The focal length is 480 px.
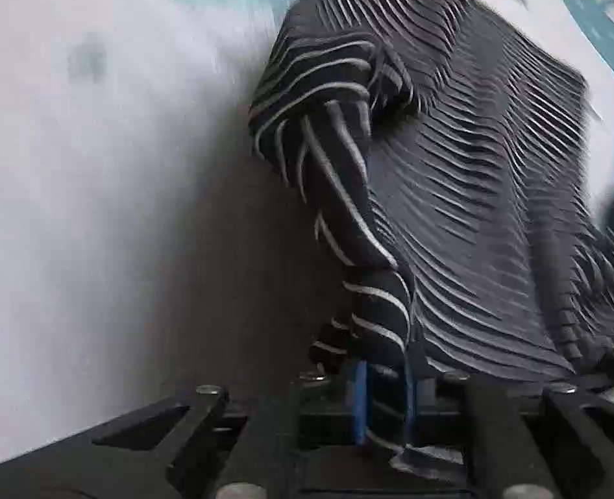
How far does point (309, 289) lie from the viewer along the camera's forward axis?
0.762 feet

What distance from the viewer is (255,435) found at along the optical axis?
0.263ft

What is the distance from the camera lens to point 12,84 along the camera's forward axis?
0.693ft

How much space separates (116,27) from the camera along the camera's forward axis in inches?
9.64

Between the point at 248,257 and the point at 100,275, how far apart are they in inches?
2.77

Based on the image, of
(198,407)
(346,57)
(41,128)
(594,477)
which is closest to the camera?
(594,477)

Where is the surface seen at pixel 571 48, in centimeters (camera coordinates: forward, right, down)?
(43.4, 28.1, -22.2)

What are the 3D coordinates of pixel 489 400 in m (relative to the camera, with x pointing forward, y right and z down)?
(0.088, 0.036, 0.031)

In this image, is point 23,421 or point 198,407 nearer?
point 198,407

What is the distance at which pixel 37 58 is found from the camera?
0.724 feet

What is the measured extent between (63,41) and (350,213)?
209 millimetres

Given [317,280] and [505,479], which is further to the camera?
[317,280]

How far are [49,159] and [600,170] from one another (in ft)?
1.38

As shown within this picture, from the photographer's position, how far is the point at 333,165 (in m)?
0.14

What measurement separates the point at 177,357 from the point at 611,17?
2.353ft

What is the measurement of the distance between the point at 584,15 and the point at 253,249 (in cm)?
55.0

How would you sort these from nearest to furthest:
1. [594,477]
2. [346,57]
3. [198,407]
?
[594,477], [198,407], [346,57]

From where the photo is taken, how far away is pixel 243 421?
9.2 cm

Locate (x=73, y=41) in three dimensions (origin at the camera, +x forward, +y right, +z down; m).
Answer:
(0.232, -0.137, -0.115)

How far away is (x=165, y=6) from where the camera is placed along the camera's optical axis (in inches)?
10.30

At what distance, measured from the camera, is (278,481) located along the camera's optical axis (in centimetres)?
6.5

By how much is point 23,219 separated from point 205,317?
98 mm
